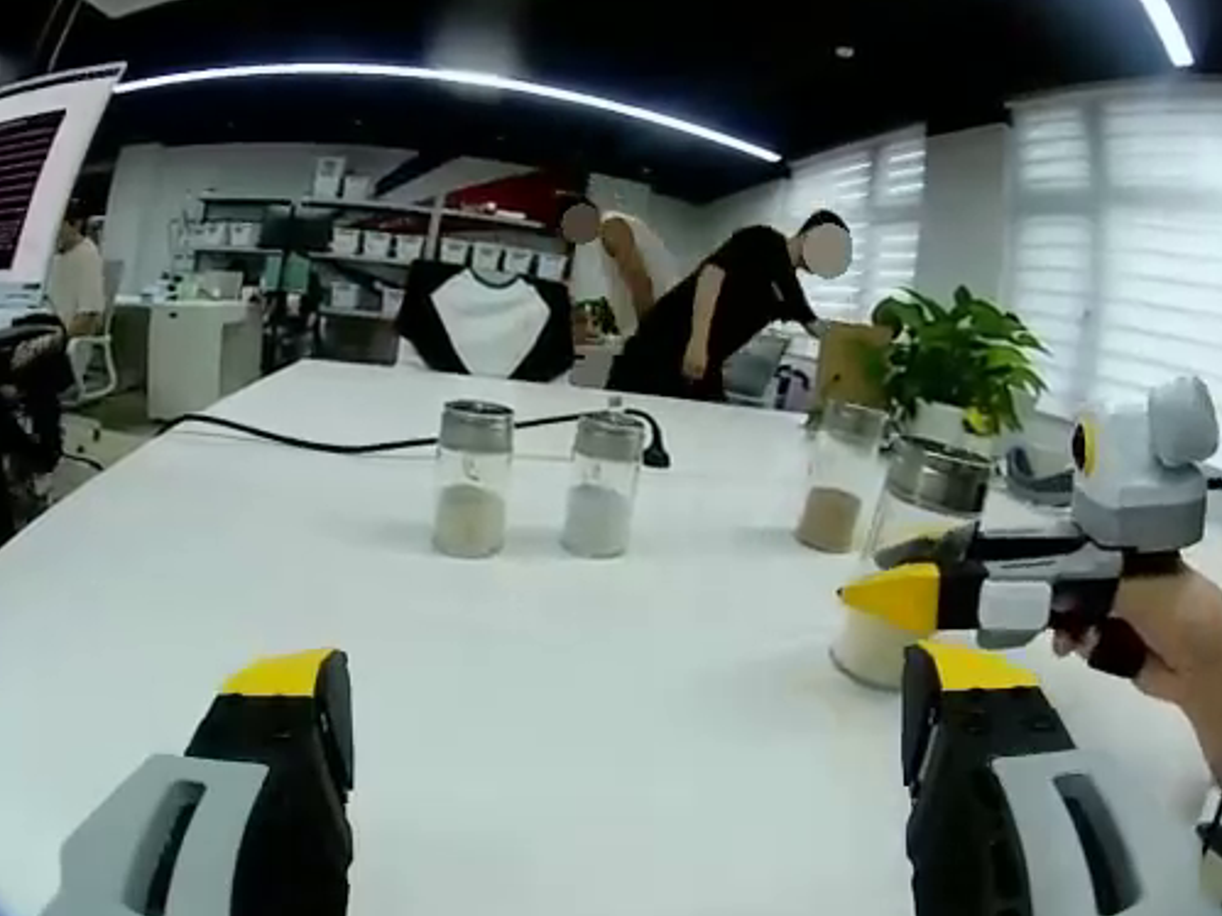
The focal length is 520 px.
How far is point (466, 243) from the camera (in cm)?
443.3
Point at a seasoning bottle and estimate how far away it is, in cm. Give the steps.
Location: (476, 427)
Edge pixels: (439, 476), (508, 482)
Span in pixels = √((508 - 439)² + (482 - 476)²) = 69 px
Actual span ≈ 4.1 cm
Depth = focal length × actual span / span in pixels = 520 × 4.1 / 69 = 30.9 cm
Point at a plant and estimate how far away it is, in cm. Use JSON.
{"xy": [961, 353], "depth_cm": 79.7}
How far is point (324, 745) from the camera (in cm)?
6.9
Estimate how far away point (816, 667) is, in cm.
23.4
